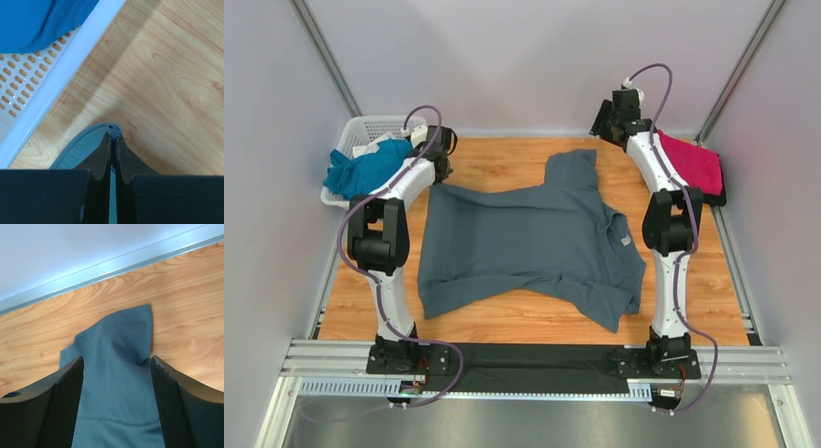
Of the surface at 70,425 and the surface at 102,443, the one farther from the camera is the surface at 102,443.
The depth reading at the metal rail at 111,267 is 31 cm.
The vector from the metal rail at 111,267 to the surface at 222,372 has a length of 23 cm.
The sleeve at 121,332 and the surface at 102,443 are 18 cm apart.
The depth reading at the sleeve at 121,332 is 28 cm.
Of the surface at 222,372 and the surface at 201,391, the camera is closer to the surface at 201,391.
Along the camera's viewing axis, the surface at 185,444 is 8 cm out.
